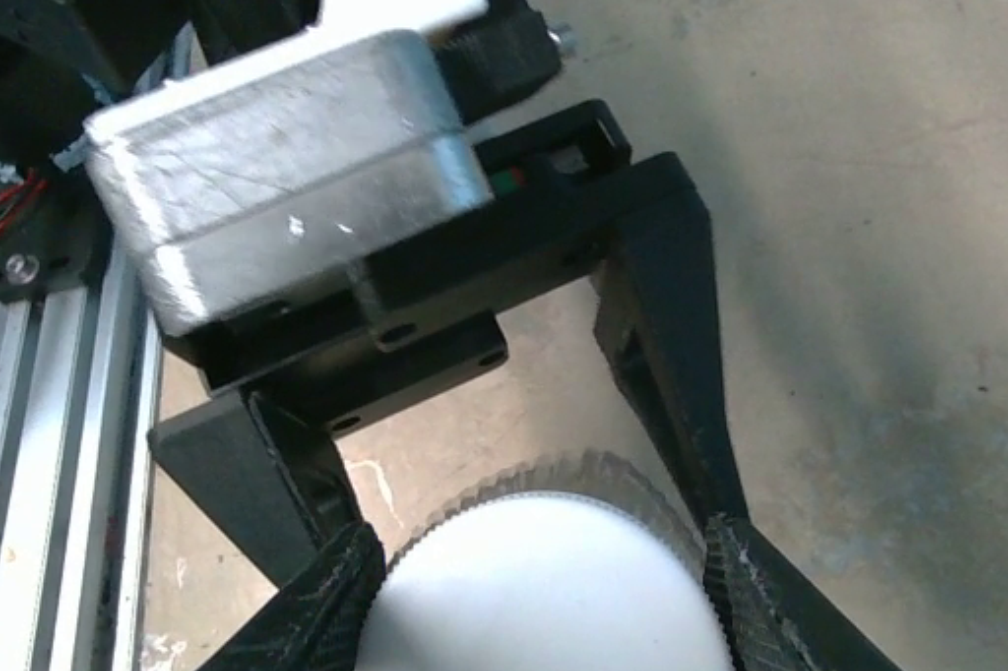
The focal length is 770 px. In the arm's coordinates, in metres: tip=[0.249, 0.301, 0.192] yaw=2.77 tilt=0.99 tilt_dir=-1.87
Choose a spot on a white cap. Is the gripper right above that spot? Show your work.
White cap: at (536, 648)
Going straight down, the gripper lands at: (547, 561)
Error right in the image ~ 0.001 m
Error up in the image ~ -0.011 m
Image right, in the arm's axes = (cos(yaw), sin(yaw)) = (cos(2.77), sin(2.77)) = (-0.932, 0.363)
Image up, in the arm's axes = (-sin(yaw), cos(yaw)) = (-0.363, -0.932)
Move = error right * image right + error up * image up = 0.001 * (-0.932, 0.363) + (-0.011) * (-0.363, -0.932) = (0.003, 0.011) m
New position = tip + move = (0.249, 0.301) + (0.003, 0.011) = (0.252, 0.312) m
Length of the move = sqrt(0.003**2 + 0.011**2) = 0.011 m
Lined up (within 0.02 m)? 0.011 < 0.02, so yes
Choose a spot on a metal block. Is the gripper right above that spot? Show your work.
Metal block: at (280, 176)
Going straight down, the gripper lands at: (547, 561)
Error right in the image ~ -0.025 m
Error up in the image ~ 0.036 m
Image right, in the arm's axes = (cos(yaw), sin(yaw)) = (cos(2.77), sin(2.77)) = (-0.932, 0.363)
Image up, in the arm's axes = (-sin(yaw), cos(yaw)) = (-0.363, -0.932)
Move = error right * image right + error up * image up = -0.025 * (-0.932, 0.363) + 0.036 * (-0.363, -0.932) = (0.010, -0.043) m
New position = tip + move = (0.249, 0.301) + (0.010, -0.043) = (0.259, 0.258) m
Length of the move = sqrt(0.010**2 + (-0.043)**2) = 0.044 m
Lined up (within 0.02 m)? 0.044 >= 0.02, so no
